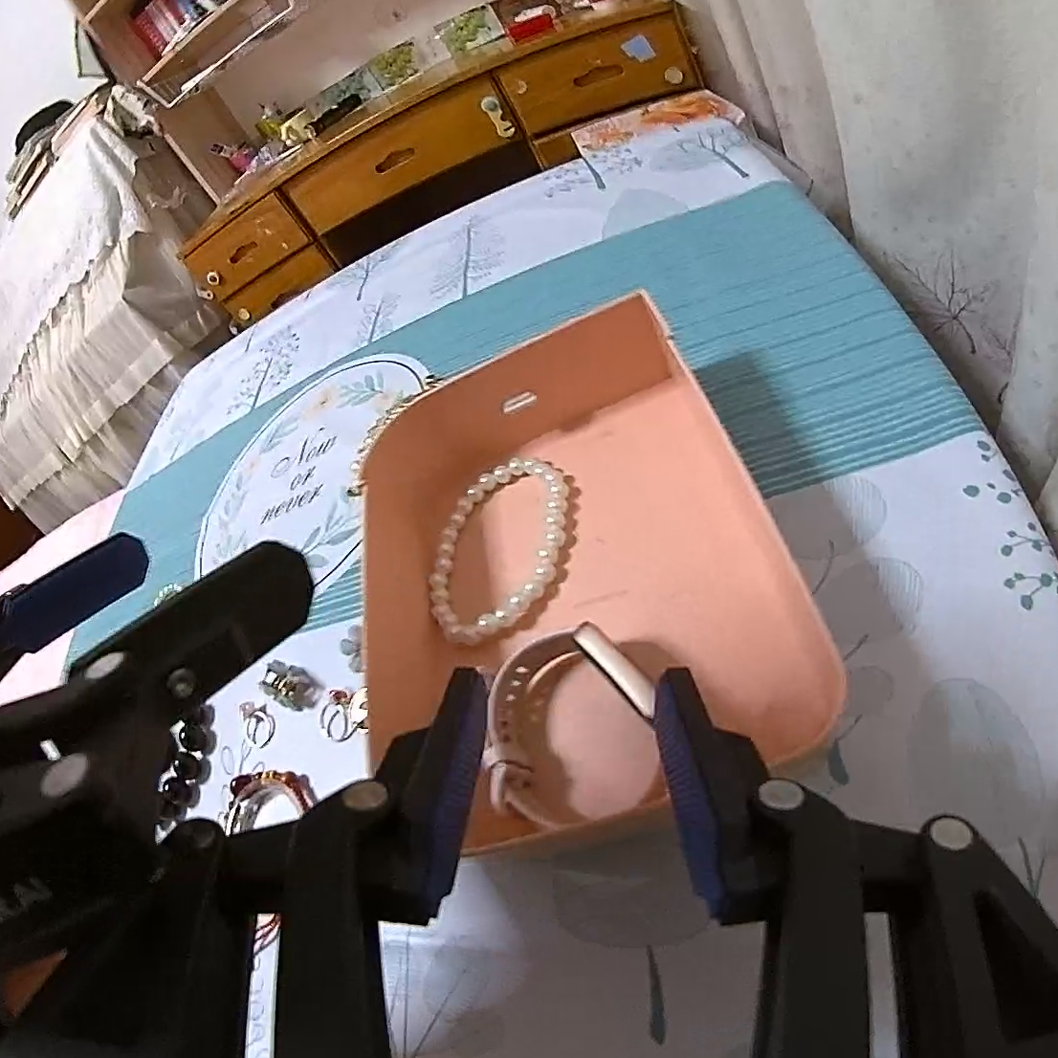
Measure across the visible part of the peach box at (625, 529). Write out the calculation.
Actual size ≈ 14.5 cm
Edge pixels: (364, 529), (777, 529)
Size in pixels = 777 − 364 = 413 px
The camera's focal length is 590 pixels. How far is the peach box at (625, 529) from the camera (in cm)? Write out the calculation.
Distance from the camera = focal length × actual size ÷ size in pixels = 590 × 14.5 ÷ 413 = 20.7 cm
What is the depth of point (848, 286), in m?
0.24
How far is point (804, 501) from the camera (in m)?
0.19
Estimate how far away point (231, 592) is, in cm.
9.2
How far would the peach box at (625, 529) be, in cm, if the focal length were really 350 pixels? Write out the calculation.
Distance from the camera = focal length × actual size ÷ size in pixels = 350 × 14.5 ÷ 413 = 12.3 cm
